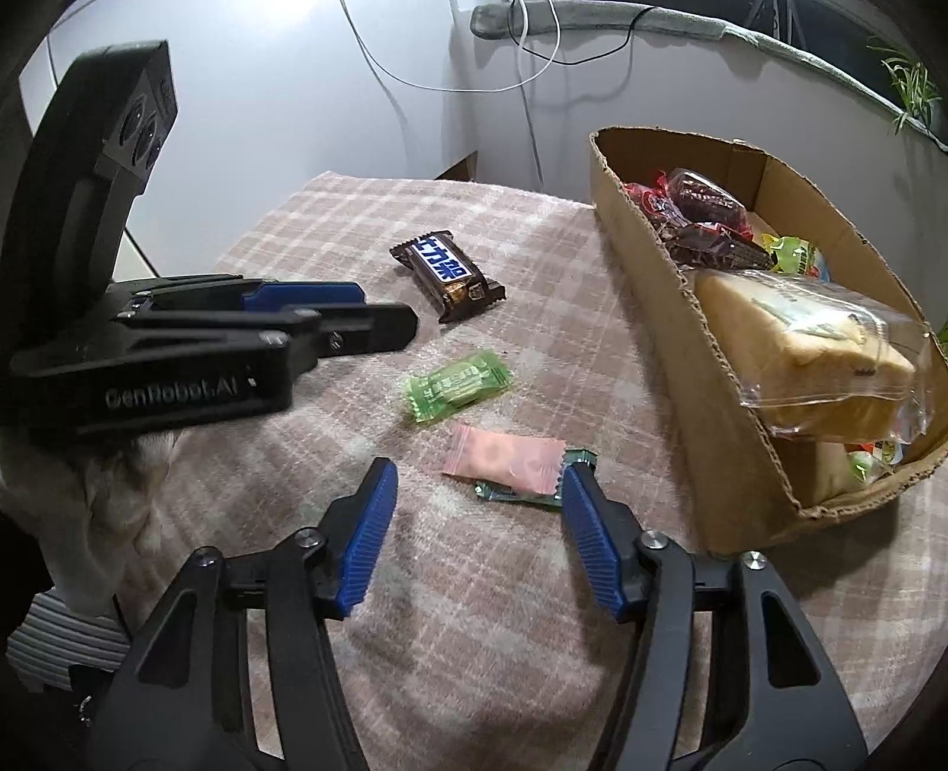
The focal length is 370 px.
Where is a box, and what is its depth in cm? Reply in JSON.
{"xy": [748, 504], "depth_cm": 7.7}
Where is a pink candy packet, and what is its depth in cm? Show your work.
Position in the image: (528, 464)
Edges: (500, 483), (507, 434)
Apparent size = √((507 − 500)² + (483 − 434)²) = 49 px
Actual size ≈ 1.9 cm
Distance from the camera = focal length × actual size / apparent size = 370 × 1.9 / 49 = 14.3 cm
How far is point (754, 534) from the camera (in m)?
0.075
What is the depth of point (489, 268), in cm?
21.5
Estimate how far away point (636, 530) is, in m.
0.080
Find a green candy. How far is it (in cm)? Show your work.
Position in the image: (436, 394)
Edges: (410, 403), (506, 366)
Apparent size = √((506 − 410)² + (403 − 366)²) = 103 px
Actual size ≈ 4.7 cm
Distance from the camera = focal length × actual size / apparent size = 370 × 4.7 / 103 = 16.9 cm
